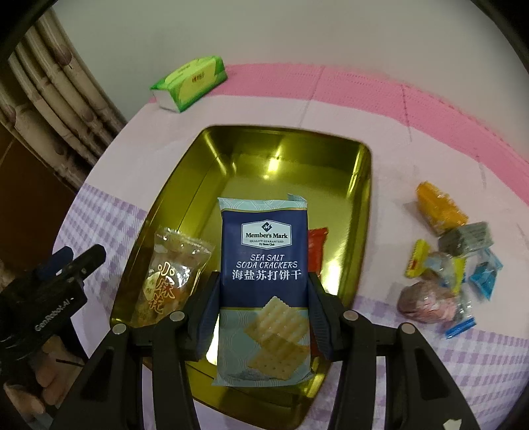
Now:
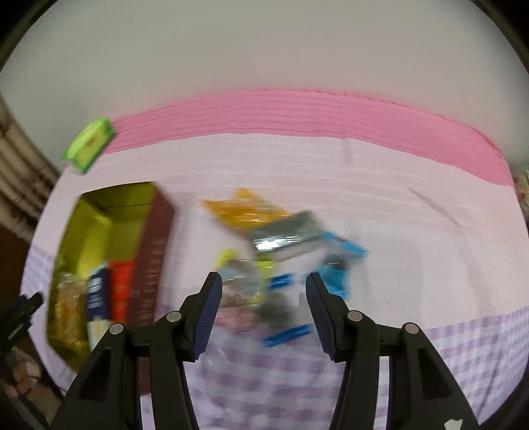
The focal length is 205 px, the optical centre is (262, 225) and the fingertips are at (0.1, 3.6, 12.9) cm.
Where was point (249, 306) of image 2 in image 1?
[444, 298]
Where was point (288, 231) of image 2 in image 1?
[480, 236]
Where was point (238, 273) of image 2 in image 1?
[445, 265]
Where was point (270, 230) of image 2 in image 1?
[470, 232]
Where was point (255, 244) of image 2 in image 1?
[462, 241]
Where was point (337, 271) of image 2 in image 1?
[492, 277]
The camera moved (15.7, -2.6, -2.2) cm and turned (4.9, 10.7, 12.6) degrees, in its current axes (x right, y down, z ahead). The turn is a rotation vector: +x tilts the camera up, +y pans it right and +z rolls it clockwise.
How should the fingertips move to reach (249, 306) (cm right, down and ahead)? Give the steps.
Same point in image 1: (444, 298)
Lens distortion: too large to triangulate
Depth ≈ 14.7 cm
Right of the camera ≈ -1.0 cm
Down from the camera ≈ 6.2 cm
Offset = (right, down, depth) − fingertips = (-1.0, 6.2, 14.7) − (0.1, 3.6, 12.9) = (-1.1, 2.6, 1.8) cm
Would closing now pinch that exact spot? no
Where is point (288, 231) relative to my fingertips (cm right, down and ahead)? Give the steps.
Same point in image 1: (480, 236)
Lens distortion: too large to triangulate
Depth ≈ 16.6 cm
Right of the camera = (x − centre x) × depth ÷ focal length = (288 − 262) × 16.6 ÷ 205 = 2.1 cm
Down from the camera = (y − centre y) × depth ÷ focal length = (231 − 225) × 16.6 ÷ 205 = 0.5 cm
Offset = (right, down, depth) − fingertips = (2.1, 0.5, 16.6) − (0.1, 3.6, 12.9) = (2.0, -3.1, 3.7) cm
Would closing now pinch that exact spot? no
